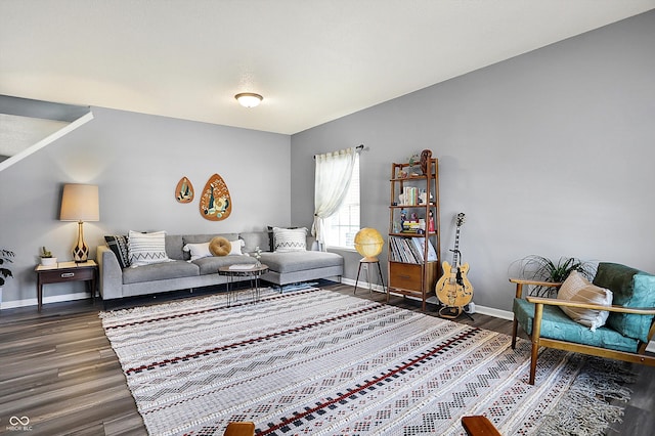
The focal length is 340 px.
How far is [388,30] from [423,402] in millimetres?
2885

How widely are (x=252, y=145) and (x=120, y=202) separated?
7.91 ft

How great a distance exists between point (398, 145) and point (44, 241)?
16.3 ft

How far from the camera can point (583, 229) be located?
3156mm

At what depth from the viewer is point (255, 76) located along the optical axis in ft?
12.8

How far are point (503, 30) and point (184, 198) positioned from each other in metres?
4.93

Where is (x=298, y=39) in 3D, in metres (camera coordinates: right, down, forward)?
(-0.26, -1.61, 3.09)

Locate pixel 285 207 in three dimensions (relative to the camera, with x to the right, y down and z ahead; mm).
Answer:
(-856, -217, 6898)

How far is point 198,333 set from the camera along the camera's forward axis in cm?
333

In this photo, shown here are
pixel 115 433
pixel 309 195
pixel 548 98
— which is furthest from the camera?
pixel 309 195

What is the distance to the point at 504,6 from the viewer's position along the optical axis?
2.64 metres

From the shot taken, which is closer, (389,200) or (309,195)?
(389,200)

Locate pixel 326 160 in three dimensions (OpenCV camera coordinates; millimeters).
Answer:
(-9, -1002, 5930)

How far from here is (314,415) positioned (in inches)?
77.4

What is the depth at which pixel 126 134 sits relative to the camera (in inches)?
203

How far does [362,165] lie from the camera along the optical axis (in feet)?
17.5

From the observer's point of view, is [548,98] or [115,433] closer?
[115,433]

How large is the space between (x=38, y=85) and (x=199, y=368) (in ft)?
13.2

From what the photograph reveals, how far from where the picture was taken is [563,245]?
3279 millimetres

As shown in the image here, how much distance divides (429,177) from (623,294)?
2.23 meters

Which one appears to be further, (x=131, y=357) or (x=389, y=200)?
(x=389, y=200)

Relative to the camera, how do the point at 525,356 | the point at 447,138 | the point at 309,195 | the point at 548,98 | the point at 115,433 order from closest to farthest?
the point at 115,433 < the point at 525,356 < the point at 548,98 < the point at 447,138 < the point at 309,195

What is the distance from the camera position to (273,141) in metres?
6.72
